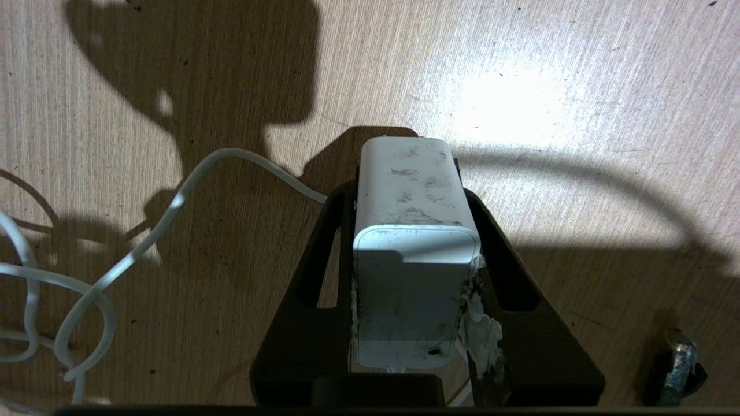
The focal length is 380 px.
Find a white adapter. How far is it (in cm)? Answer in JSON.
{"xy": [413, 230], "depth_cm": 8.7}
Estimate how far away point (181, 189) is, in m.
0.140
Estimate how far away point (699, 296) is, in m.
0.150
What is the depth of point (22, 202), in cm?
14.8
